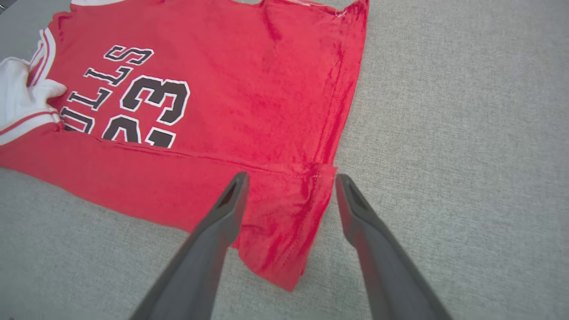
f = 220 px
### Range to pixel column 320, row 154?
Approximately 6.6 inches.

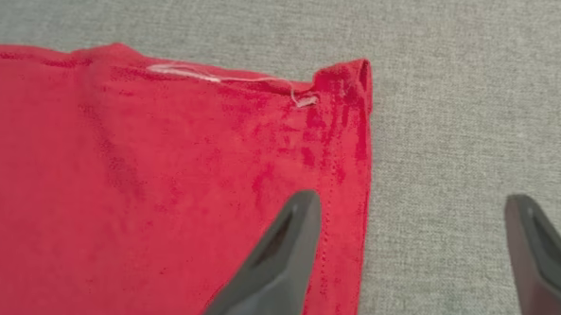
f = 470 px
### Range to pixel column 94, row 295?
Approximately 6.7 inches.

